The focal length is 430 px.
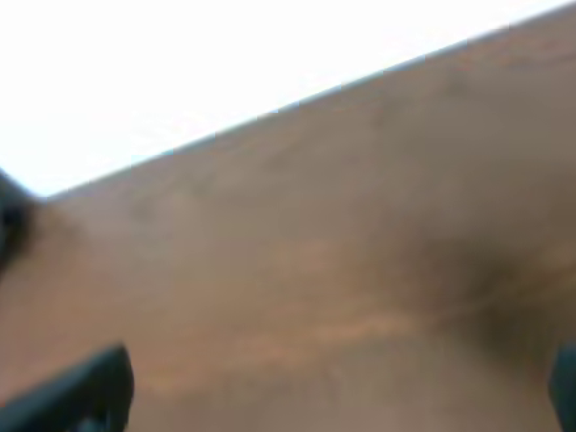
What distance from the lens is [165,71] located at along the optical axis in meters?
0.53

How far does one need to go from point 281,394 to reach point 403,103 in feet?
1.09

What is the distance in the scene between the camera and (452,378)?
29.4 cm

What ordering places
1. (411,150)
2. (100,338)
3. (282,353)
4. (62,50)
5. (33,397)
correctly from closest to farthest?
(33,397) < (282,353) < (411,150) < (100,338) < (62,50)

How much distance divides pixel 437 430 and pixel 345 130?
324 mm

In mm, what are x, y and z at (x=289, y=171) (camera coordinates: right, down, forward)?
(3, -51, 489)

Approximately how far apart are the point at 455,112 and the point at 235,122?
0.956ft

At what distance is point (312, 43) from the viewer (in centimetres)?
50.1

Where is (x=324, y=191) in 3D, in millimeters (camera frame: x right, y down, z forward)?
(40, -26, 449)

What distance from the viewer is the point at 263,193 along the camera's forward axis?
1.599ft

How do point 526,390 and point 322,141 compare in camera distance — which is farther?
point 322,141

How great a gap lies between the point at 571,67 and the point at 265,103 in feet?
1.16

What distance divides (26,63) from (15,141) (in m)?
0.13

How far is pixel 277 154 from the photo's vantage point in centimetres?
51.6

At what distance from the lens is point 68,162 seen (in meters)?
0.64

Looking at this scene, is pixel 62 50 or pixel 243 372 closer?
pixel 243 372

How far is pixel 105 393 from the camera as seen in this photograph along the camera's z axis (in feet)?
0.30

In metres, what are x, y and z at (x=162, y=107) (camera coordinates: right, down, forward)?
(-0.159, -0.140, 0.569)

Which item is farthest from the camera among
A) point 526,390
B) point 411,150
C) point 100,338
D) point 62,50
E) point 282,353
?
point 62,50

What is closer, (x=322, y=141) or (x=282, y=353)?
(x=282, y=353)

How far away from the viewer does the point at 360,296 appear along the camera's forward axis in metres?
0.36

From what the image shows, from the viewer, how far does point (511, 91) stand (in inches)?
16.41

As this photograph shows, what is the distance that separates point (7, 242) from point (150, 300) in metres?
0.32
